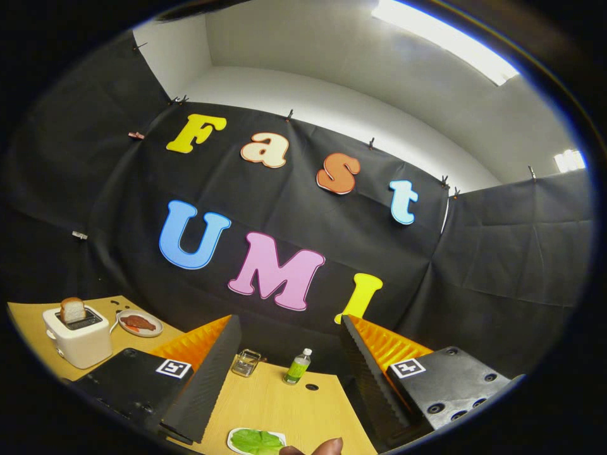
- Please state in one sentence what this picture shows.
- The picture shows a gripper's view of a wooden table with food and other small items, set before a black backdrop bearing colourful letters that spell "Fast UMI".
- what is distance of the round plate at 140,323 to the camera
Report lengths in cm. Use a full sentence.
- The camera sees the round plate at 140,323 at a depth of 52.9 cm.
- How far is the round plate at 140,323 to the small green bottle at 298,366 (cm)? Use a full sentence.
- The distance of the round plate at 140,323 from the small green bottle at 298,366 is about 63.1 cm.
- Okay, the spot at pixel 398,220 versus the small green bottle at 298,366: which one's closer to the camera? Use a full sentence.
- Between the small green bottle at 298,366 and the spot at pixel 398,220, the nearer to the camera turns out to be the small green bottle at 298,366.
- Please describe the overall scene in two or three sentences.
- A wide-angle view shows a light wooden table holding several food-related items, with two dark gripper jaws with orange inner parts extending into view. Behind the table, a black cloth backdrop is decorated with large colourful letters. Pale walls and ceiling lights are visible above the backdrop.
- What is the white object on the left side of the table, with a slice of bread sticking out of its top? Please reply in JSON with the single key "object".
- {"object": "toaster"}
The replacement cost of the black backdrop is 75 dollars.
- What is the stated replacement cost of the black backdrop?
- 75 dollars
